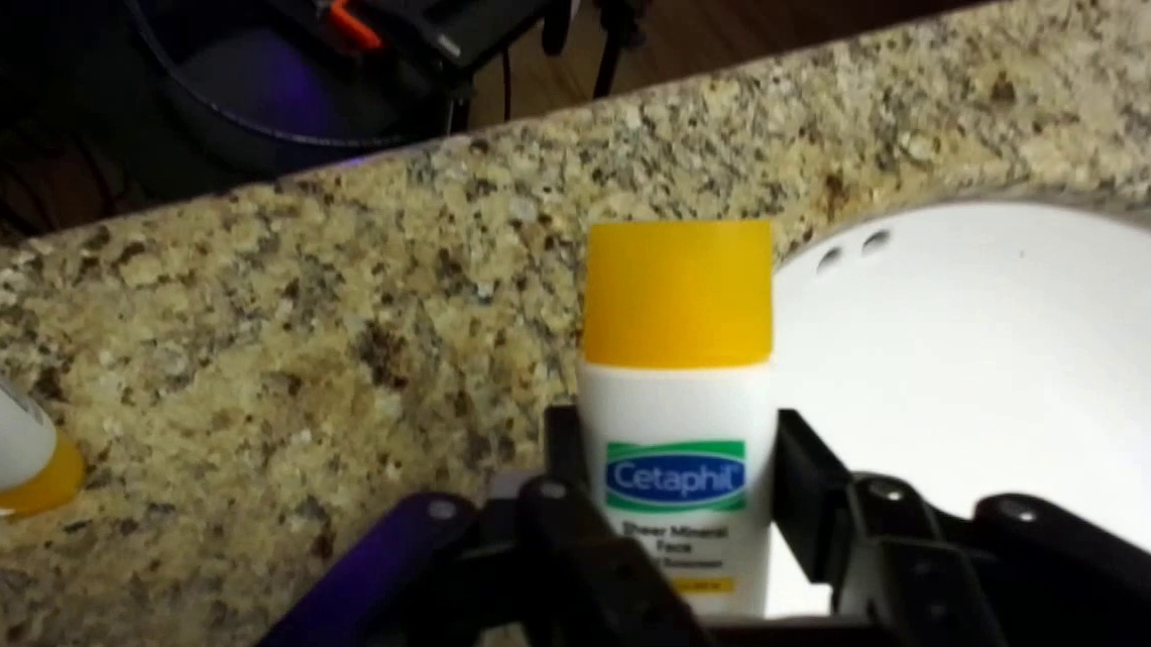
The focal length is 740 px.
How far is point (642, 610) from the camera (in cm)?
9.0
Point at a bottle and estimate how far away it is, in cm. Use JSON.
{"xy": [679, 400], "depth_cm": 14.2}
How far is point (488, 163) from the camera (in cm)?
30.0
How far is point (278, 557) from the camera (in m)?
0.223
